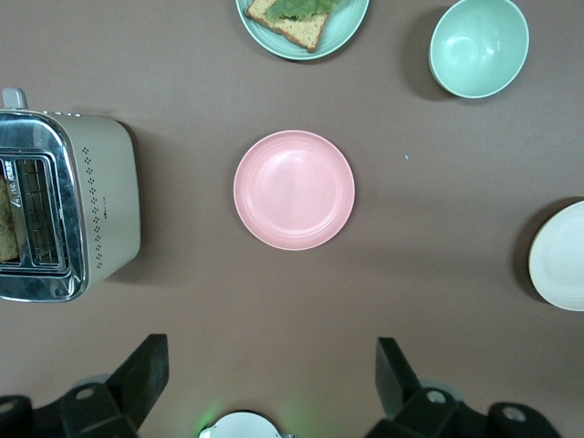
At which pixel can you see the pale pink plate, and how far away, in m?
(294, 189), 0.597 m

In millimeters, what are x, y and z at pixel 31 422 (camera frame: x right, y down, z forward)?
(-75, 57, 101)

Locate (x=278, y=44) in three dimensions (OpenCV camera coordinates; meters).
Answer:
(-0.025, -0.276, 0.543)

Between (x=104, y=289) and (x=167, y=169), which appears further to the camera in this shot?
(x=104, y=289)

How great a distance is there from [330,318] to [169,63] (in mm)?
514

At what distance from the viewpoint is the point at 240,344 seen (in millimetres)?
672

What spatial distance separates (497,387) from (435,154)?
0.464 meters

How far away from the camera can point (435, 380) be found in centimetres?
67.3

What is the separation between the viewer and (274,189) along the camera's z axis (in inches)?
23.52

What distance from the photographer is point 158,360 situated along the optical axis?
0.142m

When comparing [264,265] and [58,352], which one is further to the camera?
[58,352]

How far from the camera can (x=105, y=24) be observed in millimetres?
551

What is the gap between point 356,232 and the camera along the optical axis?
0.614 metres

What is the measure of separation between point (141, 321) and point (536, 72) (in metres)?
0.797

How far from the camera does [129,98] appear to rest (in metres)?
0.576

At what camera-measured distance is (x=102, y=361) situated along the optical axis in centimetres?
69.3

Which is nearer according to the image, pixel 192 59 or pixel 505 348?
pixel 192 59

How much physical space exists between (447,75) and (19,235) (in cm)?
65.0
